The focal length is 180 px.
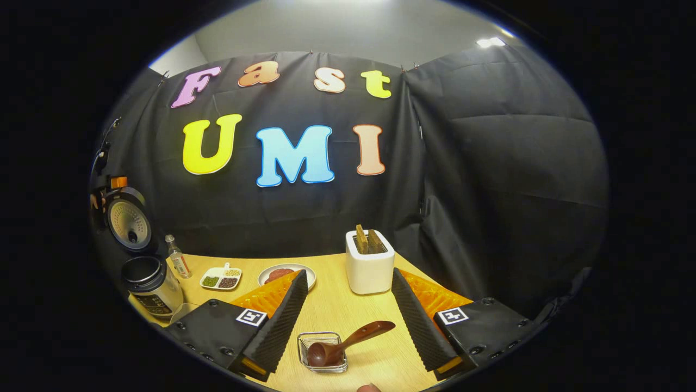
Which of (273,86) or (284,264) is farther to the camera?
(273,86)

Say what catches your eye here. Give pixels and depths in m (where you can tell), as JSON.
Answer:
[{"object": "small bottle", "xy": [176, 263]}, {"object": "small wire basket", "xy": [305, 349]}, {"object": "wooden table", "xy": [331, 310], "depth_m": 0.371}, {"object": "rice cooker", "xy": [150, 283]}, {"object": "white holder", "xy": [370, 272], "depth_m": 0.410}, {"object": "wooden spoon", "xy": [348, 341]}]

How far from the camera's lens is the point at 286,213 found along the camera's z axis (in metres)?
0.765

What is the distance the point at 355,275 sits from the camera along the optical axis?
418 mm

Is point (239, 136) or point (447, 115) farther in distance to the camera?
point (447, 115)

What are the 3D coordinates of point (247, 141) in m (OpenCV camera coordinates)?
(-0.476, -0.303, 0.667)

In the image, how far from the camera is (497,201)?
1.749 ft

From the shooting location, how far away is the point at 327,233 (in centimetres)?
84.2

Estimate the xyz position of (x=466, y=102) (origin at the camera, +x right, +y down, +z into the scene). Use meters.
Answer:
(0.587, -0.549, 0.595)

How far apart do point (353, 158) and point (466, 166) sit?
1.845 feet

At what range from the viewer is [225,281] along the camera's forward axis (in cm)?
42.6

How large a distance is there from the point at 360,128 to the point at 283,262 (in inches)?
32.13

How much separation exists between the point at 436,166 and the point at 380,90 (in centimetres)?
64.0

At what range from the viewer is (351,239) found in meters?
0.507

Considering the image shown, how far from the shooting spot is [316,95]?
760mm

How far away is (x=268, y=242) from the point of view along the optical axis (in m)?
0.743

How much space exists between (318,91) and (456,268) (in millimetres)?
1230

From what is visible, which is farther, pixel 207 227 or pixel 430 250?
pixel 430 250
